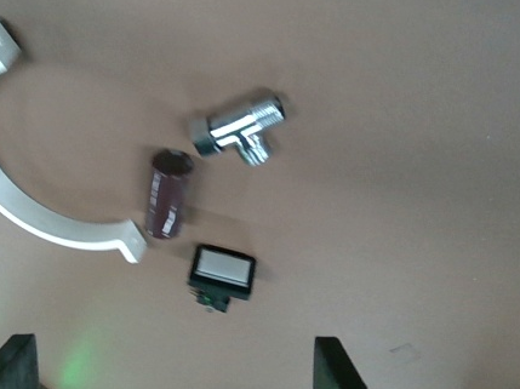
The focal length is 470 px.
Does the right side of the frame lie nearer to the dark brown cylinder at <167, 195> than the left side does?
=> No.
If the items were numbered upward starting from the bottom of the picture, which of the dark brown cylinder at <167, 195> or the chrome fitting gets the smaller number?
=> The dark brown cylinder.
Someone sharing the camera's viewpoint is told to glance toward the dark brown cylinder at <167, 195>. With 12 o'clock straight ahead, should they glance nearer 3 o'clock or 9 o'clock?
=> 9 o'clock.
